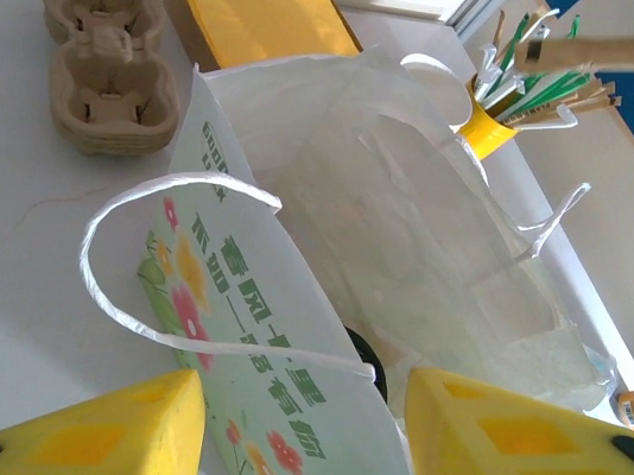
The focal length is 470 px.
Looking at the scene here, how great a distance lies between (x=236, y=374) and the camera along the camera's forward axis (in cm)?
27.4

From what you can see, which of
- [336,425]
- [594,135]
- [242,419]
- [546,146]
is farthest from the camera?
[546,146]

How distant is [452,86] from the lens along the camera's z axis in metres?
0.468

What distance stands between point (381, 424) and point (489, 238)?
5.00 inches

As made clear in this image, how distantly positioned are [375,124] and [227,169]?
11.5cm

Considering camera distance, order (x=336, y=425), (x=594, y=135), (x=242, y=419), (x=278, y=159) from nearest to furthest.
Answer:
(x=336, y=425) < (x=242, y=419) < (x=278, y=159) < (x=594, y=135)

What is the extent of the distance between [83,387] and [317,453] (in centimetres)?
21.9

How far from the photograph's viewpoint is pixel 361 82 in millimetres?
272

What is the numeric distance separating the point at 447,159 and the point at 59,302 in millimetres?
316

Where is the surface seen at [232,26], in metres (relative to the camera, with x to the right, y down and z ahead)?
(-0.096, -0.239, 0.514)

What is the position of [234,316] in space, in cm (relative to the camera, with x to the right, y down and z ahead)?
(-4.3, 4.1, 24.4)

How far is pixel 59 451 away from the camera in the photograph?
6.6 cm

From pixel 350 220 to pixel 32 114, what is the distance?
1.055 ft

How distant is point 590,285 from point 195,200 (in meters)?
0.663

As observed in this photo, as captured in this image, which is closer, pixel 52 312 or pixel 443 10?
pixel 52 312

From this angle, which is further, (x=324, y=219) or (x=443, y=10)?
(x=443, y=10)

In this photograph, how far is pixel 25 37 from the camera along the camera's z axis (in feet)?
1.483

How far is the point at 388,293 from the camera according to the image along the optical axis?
33.9cm

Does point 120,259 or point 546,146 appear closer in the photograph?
point 120,259

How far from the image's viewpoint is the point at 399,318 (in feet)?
1.105

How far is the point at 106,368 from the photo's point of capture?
0.366 m

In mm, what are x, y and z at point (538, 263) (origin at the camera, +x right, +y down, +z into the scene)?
(112, 13, 241)

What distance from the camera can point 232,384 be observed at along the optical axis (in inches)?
11.30
